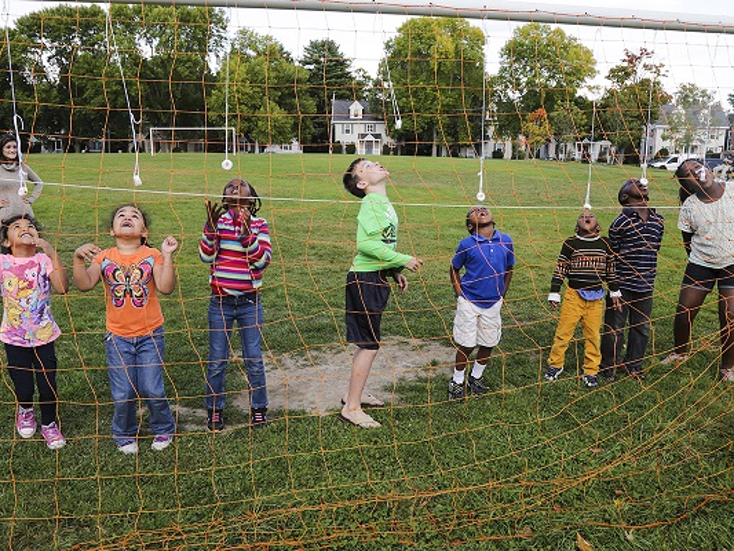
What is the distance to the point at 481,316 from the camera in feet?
14.3

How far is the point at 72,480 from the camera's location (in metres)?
3.25

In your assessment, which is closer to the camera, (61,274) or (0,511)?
(0,511)

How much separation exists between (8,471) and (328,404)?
1847 mm

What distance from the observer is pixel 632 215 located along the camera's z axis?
15.3 feet

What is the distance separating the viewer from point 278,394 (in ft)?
14.3

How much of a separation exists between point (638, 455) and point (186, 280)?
5528 mm

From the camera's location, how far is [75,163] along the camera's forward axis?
15.0m

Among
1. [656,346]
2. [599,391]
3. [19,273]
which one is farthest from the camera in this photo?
[656,346]

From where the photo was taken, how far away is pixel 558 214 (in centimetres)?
1267

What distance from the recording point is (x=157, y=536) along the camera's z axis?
9.19ft

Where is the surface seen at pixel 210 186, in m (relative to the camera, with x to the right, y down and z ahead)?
(-4.24, -2.40, 17.28)

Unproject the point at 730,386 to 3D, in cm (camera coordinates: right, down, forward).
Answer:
(248, 76, 433)

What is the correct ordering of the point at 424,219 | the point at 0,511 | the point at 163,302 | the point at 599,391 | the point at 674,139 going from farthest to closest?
the point at 424,219 → the point at 674,139 → the point at 163,302 → the point at 599,391 → the point at 0,511

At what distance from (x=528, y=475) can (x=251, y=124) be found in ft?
19.8

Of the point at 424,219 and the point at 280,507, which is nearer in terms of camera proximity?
the point at 280,507

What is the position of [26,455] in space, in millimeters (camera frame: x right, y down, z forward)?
(-1852, 979, 3491)

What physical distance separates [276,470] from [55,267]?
1.70m

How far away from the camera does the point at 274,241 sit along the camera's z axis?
10007mm

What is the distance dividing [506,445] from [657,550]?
1019 mm

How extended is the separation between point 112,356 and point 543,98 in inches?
150

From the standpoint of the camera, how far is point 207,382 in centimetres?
387

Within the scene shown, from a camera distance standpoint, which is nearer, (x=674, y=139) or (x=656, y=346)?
(x=656, y=346)
